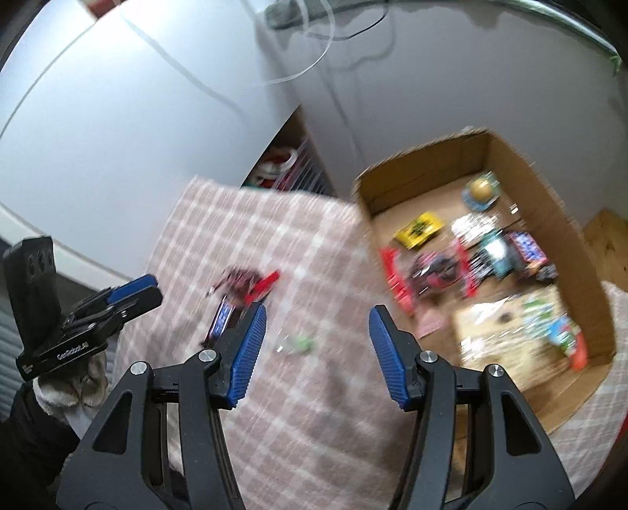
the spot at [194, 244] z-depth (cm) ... 33.0
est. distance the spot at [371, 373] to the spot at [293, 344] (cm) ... 8.1
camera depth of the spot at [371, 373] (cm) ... 18.7
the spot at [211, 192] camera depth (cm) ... 36.0
